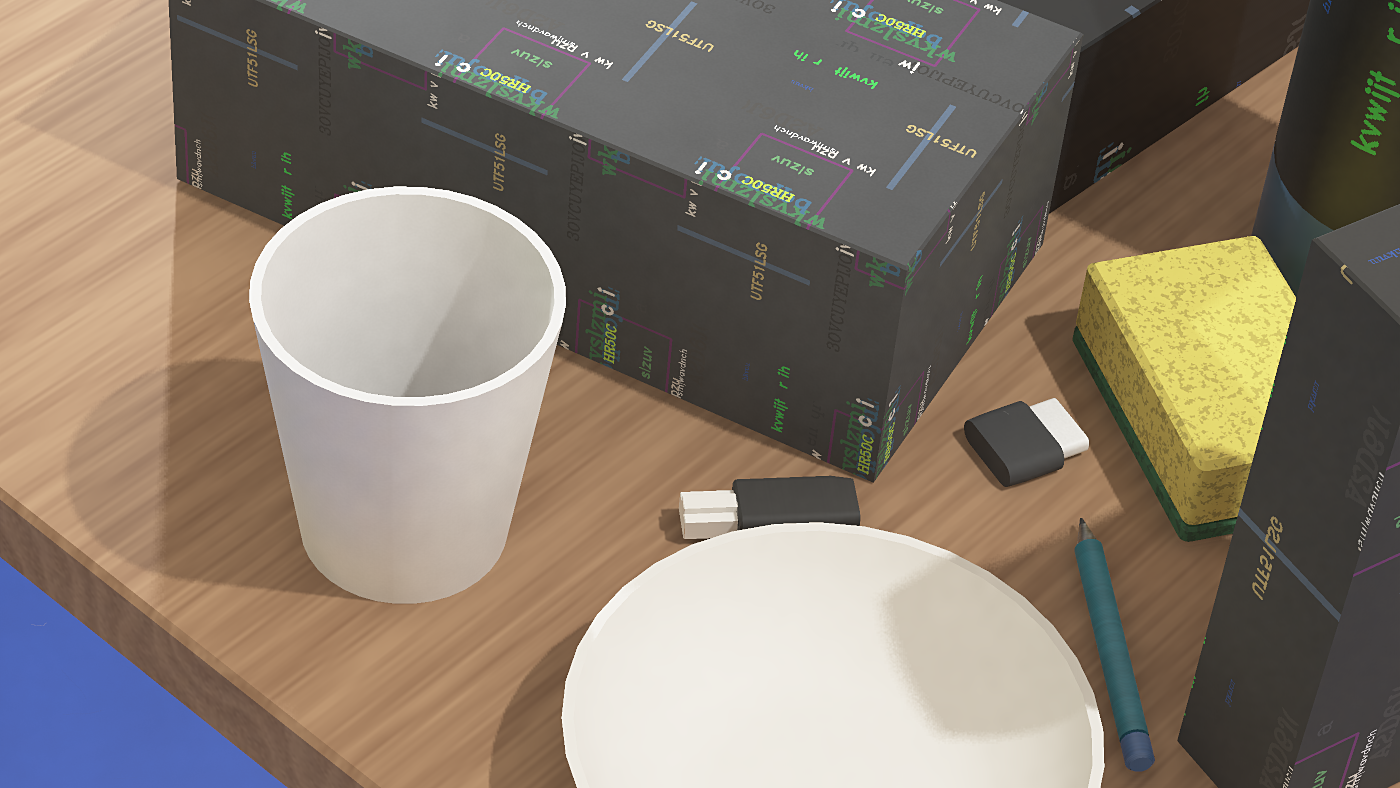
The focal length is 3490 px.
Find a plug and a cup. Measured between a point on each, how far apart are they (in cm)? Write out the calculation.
Plug: pixel (769, 505), depth ≈ 96.0 cm
Cup: pixel (406, 333), depth ≈ 95.2 cm
Offset in the image plane ≈ 11.0 cm
Depth offset = 96.0 - 95.2 = 0.8 cm
Straight-line distance = sqrt(offset in the image plane^2 + depth offset^2) = sqrt(11.0^2 + 0.8^2) = 11.0 cm
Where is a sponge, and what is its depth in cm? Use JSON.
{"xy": [1188, 368], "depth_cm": 98.1}
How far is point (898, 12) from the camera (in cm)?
100.0
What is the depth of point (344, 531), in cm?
92.0
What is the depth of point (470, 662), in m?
0.929
